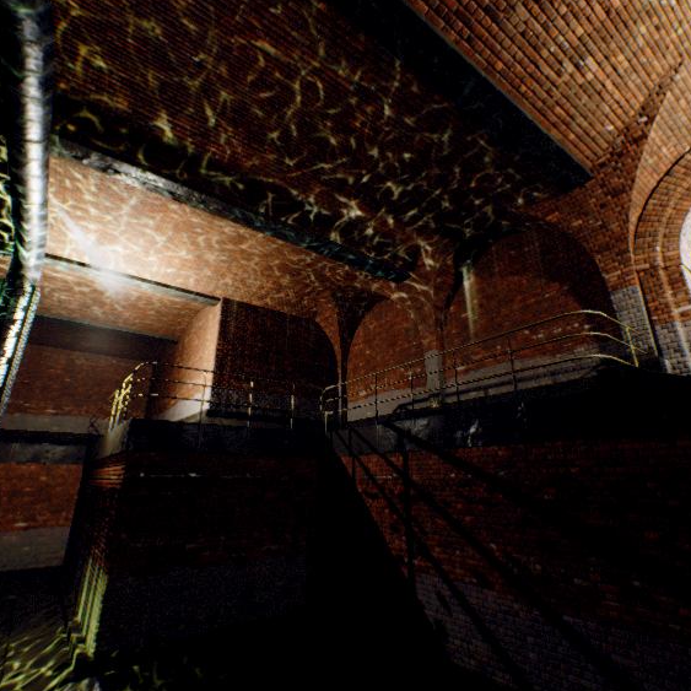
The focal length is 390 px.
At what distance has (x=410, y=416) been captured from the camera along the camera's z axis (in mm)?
11824

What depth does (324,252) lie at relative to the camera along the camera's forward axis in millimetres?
10165

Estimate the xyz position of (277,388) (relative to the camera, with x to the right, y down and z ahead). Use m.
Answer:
(-2.29, 1.44, 13.44)

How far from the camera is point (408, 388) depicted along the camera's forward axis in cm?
1226

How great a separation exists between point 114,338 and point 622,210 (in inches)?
755

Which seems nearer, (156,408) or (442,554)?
(442,554)

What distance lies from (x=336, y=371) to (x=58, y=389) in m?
13.1

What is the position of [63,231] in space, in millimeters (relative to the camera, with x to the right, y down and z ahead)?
(-7199, -2929, 9905)

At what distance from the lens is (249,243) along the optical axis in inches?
413

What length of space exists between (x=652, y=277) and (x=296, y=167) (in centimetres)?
723

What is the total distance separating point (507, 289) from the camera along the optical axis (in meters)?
10.0

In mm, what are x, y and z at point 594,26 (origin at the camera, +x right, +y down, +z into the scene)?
(3500, -4485, 5336)

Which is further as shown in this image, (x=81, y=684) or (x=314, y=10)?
(x=81, y=684)

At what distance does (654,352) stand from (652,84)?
14.8 feet

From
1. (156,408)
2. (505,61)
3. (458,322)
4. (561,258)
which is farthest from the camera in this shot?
(156,408)

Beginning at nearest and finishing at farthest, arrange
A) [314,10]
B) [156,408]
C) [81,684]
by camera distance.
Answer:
[314,10]
[81,684]
[156,408]

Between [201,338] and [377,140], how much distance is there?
9568 mm

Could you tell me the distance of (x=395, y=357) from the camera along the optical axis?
13.0m

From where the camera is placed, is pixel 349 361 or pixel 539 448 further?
pixel 349 361

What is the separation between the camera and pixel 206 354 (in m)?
13.1

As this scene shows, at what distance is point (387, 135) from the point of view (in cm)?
714

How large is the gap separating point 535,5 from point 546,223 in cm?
465

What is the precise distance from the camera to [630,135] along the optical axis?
22.6 feet
